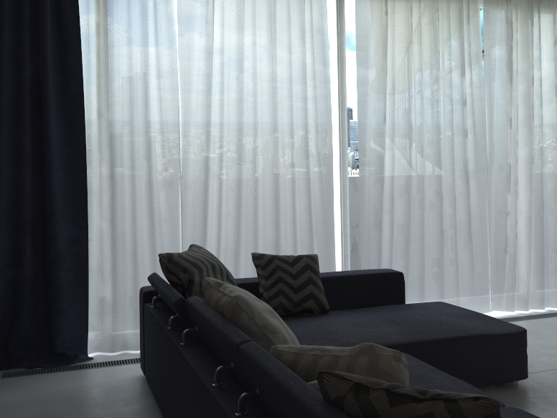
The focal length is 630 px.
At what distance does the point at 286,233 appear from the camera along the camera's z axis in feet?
14.8

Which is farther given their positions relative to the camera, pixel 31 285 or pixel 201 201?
pixel 201 201

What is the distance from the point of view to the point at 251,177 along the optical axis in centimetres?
437

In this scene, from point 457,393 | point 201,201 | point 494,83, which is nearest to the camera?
point 457,393

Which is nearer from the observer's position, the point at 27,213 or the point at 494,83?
the point at 27,213

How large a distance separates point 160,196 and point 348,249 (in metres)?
1.45

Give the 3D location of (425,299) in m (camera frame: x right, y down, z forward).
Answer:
(1.10, 0.67, 4.79)

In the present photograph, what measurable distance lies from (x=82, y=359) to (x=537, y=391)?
8.51ft

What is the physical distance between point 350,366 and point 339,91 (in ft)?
10.5

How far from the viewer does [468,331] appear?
3276 mm

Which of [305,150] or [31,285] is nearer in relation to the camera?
[31,285]

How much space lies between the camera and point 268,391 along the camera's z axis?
5.59 feet

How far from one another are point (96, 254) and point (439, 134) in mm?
2608

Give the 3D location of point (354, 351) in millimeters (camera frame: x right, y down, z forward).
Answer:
(208, 387, 1756)

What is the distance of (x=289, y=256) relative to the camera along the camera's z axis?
3.76 meters

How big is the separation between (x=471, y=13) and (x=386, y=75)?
96cm

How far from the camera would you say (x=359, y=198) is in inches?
180

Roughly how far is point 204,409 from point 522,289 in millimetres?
3720

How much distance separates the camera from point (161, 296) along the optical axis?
10.4 feet

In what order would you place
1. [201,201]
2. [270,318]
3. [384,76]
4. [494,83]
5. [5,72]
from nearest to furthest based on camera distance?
[270,318] < [5,72] < [201,201] < [384,76] < [494,83]

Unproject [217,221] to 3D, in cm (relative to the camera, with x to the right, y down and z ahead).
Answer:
(-41, 8, 429)

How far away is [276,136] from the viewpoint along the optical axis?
4366 mm

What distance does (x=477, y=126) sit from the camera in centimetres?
492
